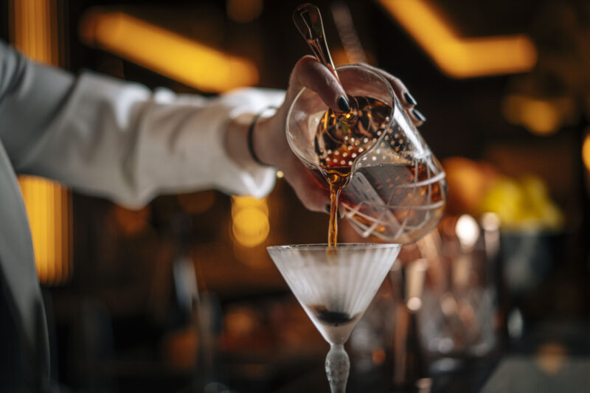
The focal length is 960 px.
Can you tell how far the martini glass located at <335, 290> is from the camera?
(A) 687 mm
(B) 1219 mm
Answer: A
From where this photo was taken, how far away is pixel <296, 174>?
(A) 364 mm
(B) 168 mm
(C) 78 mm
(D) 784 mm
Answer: D
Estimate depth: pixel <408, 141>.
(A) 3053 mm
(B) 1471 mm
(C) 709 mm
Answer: C
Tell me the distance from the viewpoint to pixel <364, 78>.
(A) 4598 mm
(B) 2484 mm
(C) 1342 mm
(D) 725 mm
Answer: D
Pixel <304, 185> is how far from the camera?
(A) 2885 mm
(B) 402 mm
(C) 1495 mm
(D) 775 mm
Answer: D
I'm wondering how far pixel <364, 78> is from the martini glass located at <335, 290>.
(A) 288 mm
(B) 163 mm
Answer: B
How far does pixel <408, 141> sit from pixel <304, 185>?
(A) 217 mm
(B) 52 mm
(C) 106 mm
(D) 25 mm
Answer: C
